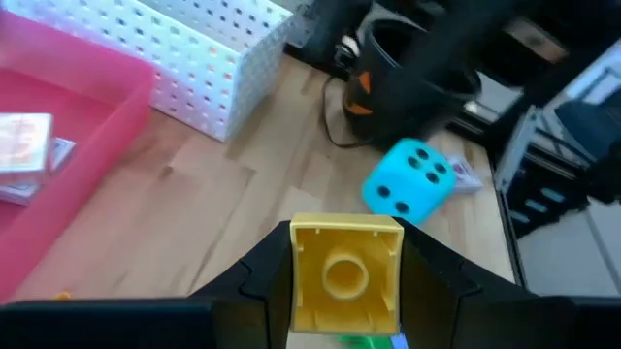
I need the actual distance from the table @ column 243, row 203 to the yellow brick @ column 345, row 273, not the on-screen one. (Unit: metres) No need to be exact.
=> Around 0.27 metres, point to point.
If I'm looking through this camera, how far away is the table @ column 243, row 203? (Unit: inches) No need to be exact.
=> 13 inches or so.
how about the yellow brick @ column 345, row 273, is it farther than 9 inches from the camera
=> no
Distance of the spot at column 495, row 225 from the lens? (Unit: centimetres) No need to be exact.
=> 47 centimetres.
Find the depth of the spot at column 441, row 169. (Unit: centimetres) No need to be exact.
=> It's about 37 centimetres away.
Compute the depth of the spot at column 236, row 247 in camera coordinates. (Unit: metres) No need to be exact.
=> Somewhere near 0.31 metres.
